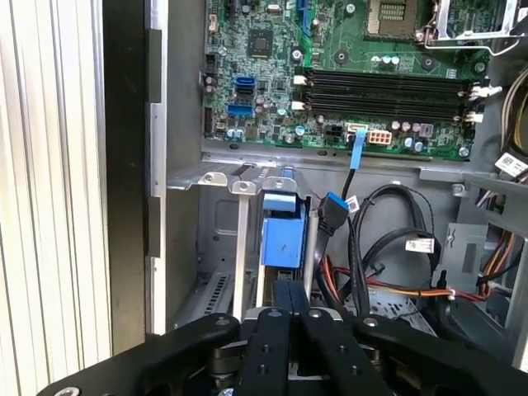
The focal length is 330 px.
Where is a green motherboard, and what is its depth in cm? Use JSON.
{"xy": [292, 65], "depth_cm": 29.0}
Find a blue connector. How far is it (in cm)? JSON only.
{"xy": [361, 132], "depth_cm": 28.0}
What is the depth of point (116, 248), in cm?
16.4
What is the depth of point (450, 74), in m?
0.283
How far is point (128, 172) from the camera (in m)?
0.156
